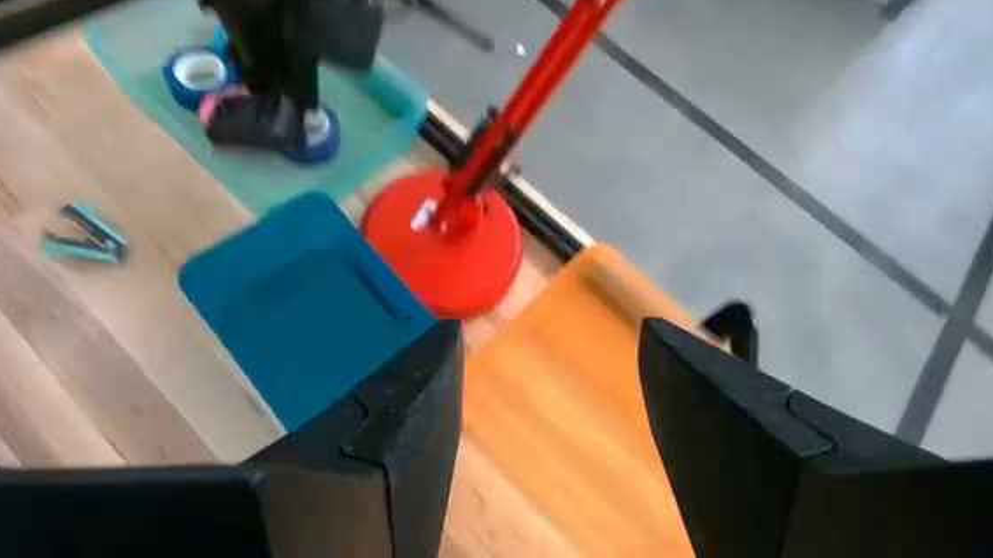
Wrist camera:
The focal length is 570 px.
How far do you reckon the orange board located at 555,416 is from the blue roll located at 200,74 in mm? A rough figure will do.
approx. 458 mm
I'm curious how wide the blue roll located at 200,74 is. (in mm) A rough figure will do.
approx. 57 mm
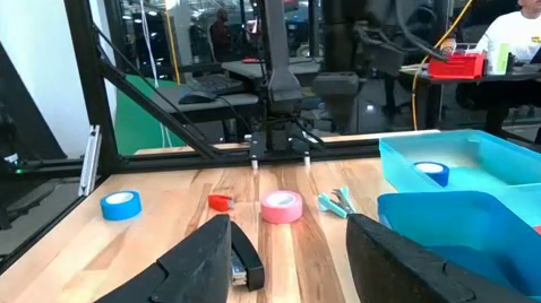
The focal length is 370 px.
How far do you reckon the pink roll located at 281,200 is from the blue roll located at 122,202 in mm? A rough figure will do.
approx. 243 mm
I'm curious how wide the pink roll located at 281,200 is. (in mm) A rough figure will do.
approx. 58 mm
